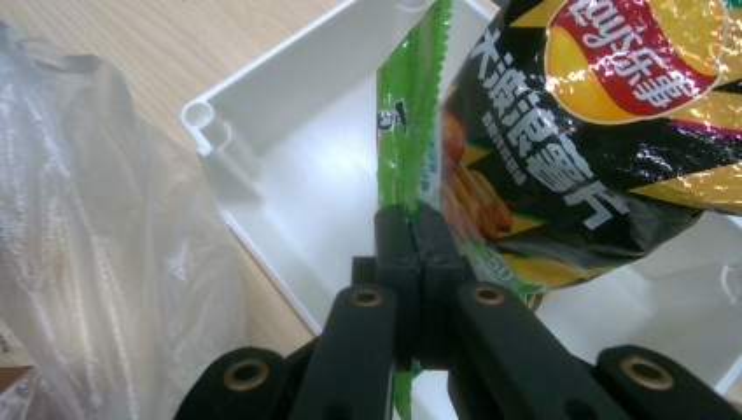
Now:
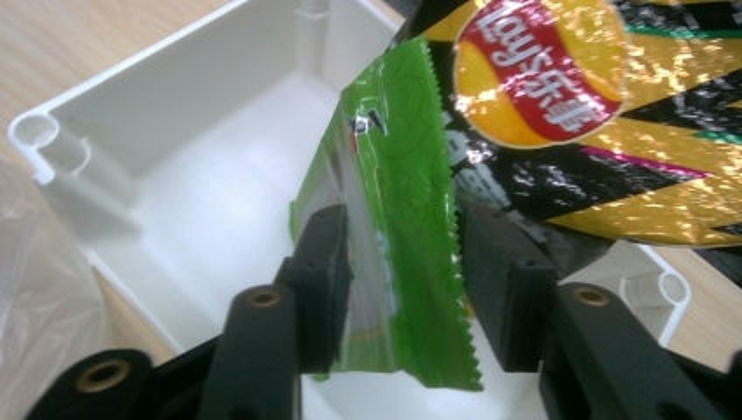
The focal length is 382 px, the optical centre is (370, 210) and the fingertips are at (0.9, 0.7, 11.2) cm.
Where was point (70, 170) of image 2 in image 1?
[218, 146]
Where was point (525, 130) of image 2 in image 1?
[612, 106]
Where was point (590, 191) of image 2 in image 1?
[675, 162]
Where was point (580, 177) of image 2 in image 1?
[665, 149]
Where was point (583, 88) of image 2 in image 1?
[675, 64]
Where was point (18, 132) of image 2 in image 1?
[186, 115]
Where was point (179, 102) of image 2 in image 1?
[295, 92]
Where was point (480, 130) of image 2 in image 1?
[566, 108]
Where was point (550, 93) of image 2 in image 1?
[640, 71]
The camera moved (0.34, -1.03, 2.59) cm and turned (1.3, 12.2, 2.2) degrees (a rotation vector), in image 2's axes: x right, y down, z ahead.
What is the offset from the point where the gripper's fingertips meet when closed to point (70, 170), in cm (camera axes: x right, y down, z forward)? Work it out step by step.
Same point in image 1: (218, 146)
Lens distortion: small
With the camera's turn undone = (218, 146) rotated by (-1.3, -12.2, -2.2) degrees = (112, 156)
Disparity in x = 112 - 70 = 42 px
Pixels from centre = 112 - 370 = -258 px
Depth = (focal length * move right - pixels from centre * move ahead) / disparity = (382 * 0.34 - (-258) * 2.59) / 42 = (129.88 - (-668.22)) / 42 = 798.1 / 42 = 19.0 cm
Right of the camera: about -15.1 cm
Down from the camera: about -2.0 cm
Offset = (right, down, depth) - fingertips = (-15.1, -2.0, 19.0) - (0.9, 0.7, 11.2) = (-16.0, -2.7, 7.8) cm
If I closed now, would that point be between the fingertips? no
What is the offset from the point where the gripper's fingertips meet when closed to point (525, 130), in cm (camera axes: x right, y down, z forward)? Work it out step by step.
Same point in image 1: (612, 106)
Lens distortion: small, but the point shifts too little to triangulate reliably
Depth: about 12.7 cm
Right of the camera = (x - centre x) * depth / focal length = (525 - 370) * 12.7 / 382 = 5.2 cm
Down from the camera = (y - centre y) * depth / focal length = (130 - 210) * 12.7 / 382 = -2.7 cm
Offset = (right, down, depth) - fingertips = (5.2, -2.7, 12.7) - (0.9, 0.7, 11.2) = (4.3, -3.4, 1.5) cm
If I closed now, would that point be between the fingertips? no
